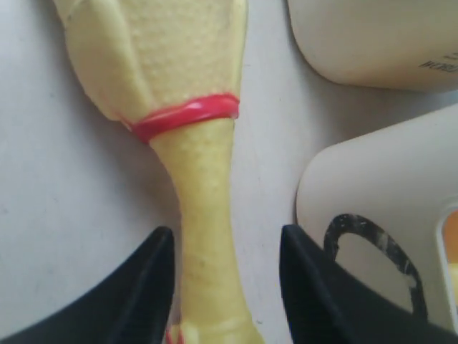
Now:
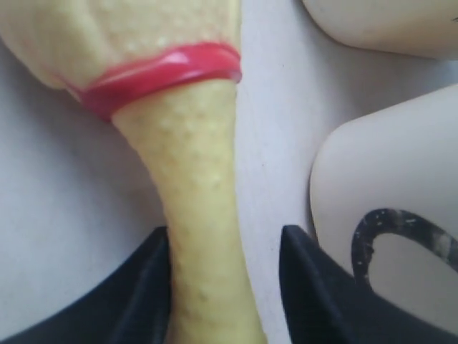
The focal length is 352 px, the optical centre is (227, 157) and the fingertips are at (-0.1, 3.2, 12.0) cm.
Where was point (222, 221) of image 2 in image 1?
[218, 214]
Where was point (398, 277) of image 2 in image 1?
[355, 267]
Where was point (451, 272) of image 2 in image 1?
[389, 261]
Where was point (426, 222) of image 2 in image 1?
[373, 224]
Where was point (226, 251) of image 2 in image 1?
[219, 235]
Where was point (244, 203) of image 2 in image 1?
[242, 207]
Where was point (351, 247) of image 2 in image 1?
[323, 245]
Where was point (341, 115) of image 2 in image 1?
[327, 140]
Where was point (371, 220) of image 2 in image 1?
[337, 223]
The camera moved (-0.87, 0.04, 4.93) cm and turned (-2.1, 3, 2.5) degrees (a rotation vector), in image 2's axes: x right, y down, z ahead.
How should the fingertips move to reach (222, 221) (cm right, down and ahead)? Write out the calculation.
Match in image 1: (218, 214)
Lens distortion: small
Corrected for the turn = (218, 214) rotated by (2.1, -3, -2.5) degrees = (202, 202)
Parallax in x = 202 - 222 = -20 px
Pixels from centre = 202 - 227 = -25 px
Depth = (focal length * move right - pixels from centre * move ahead) / parallax = (352 * (-0.87) - (-25) * 4.93) / (-20) = (-306.24 - (-123.25)) / (-20) = -182.99 / (-20) = 9.1 cm
Right of the camera = (x - centre x) * depth / focal length = (222 - 227) * 9.1 / 352 = -0.1 cm
Down from the camera = (y - centre y) * depth / focal length = (221 - 157) * 9.1 / 352 = 1.7 cm
From the fingertips = (right, down, depth) - fingertips = (-0.1, 1.7, 9.1) - (-0.1, 3.2, 12.0) = (0.0, -1.5, -2.9) cm
Would the fingertips close on that exact spot? no
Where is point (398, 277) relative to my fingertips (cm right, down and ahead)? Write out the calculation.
Match in image 1: (355, 267)
Lens distortion: small
Corrected for the turn = (355, 267) rotated by (2.1, -3, -2.5) degrees = (338, 246)
Parallax in x = 338 - 398 = -60 px
Pixels from centre = 338 - 227 = 111 px
Depth = (focal length * move right - pixels from centre * move ahead) / parallax = (352 * (-0.87) - 111 * 4.93) / (-60) = (-306.24 - 547.23) / (-60) = -853.47 / (-60) = 14.2 cm
Right of the camera = (x - centre x) * depth / focal length = (398 - 227) * 14.2 / 352 = 6.9 cm
Down from the camera = (y - centre y) * depth / focal length = (277 - 157) * 14.2 / 352 = 4.8 cm
From the fingertips = (right, down, depth) - fingertips = (6.9, 4.8, 14.2) - (-0.1, 3.2, 12.0) = (7.0, 1.6, 2.2) cm
Would the fingertips close on that exact spot? no
